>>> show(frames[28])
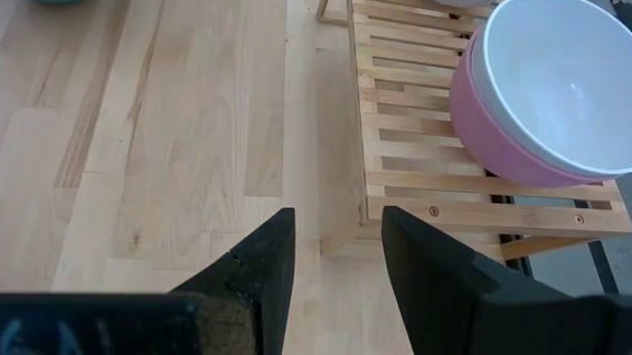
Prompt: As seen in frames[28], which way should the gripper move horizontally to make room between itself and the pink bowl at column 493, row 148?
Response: left

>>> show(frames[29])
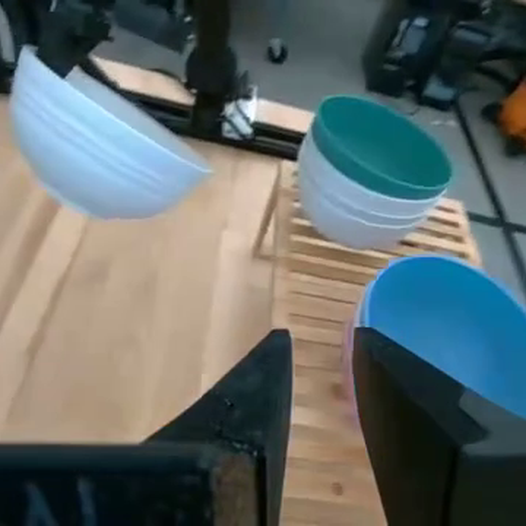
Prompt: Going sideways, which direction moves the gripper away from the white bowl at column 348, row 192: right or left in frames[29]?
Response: left

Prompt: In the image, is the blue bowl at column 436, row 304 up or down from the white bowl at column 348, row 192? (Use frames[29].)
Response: down

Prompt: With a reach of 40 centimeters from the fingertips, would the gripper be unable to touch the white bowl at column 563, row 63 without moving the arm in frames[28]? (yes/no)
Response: no

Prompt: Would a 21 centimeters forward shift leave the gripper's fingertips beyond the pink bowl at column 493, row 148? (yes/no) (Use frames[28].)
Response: yes

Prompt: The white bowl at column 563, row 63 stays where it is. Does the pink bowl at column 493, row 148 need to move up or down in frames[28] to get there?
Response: up

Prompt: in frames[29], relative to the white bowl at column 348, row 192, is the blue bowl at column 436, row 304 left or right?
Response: right

